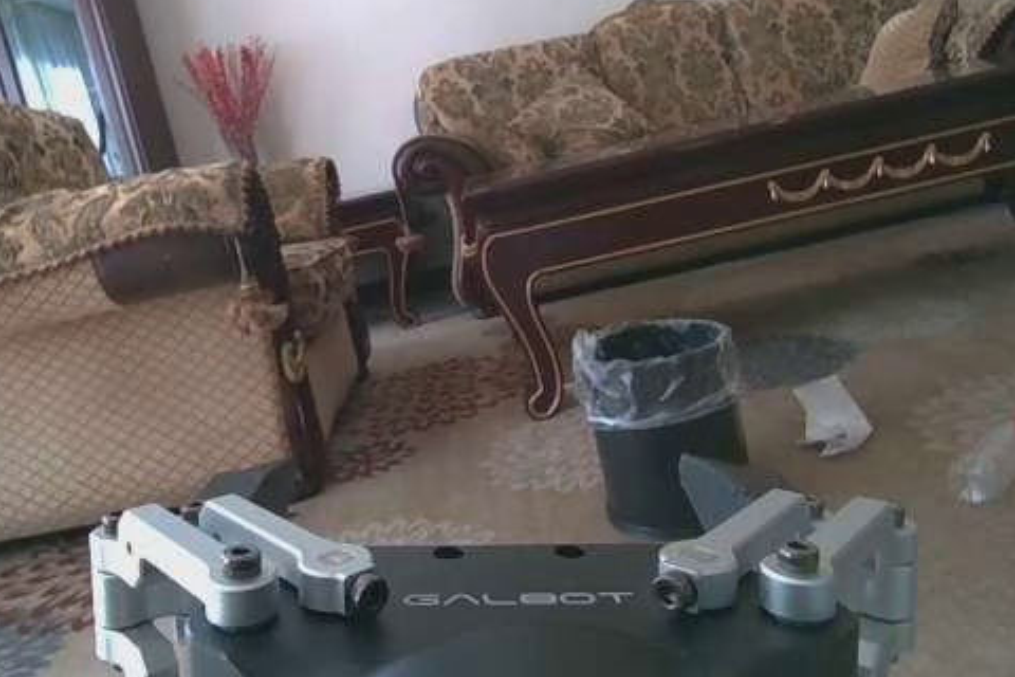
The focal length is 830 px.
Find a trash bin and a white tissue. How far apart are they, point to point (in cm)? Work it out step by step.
Trash bin: at (658, 381), depth ≈ 111.0 cm
White tissue: at (836, 424), depth ≈ 130.0 cm
Offset in the image plane ≈ 34.1 cm
Depth offset = 130.0 − 111.0 = 19.0 cm
Distance = √(offset in the image plane² + depth offset²) = √(34.1² + 19.0²) = 39.0 cm
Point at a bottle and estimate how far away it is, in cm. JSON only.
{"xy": [1009, 449], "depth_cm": 109.3}
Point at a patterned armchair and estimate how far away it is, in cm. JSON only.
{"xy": [51, 343], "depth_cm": 152.5}
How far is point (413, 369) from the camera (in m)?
2.413
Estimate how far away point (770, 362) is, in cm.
177.8
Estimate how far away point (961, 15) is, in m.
2.828
